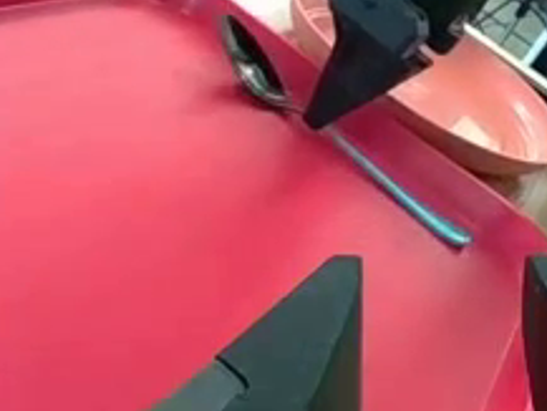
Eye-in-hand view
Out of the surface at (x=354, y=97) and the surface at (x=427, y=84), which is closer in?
surface at (x=354, y=97)
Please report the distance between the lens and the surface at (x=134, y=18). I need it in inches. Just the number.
20
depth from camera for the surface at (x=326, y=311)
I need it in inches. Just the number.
3
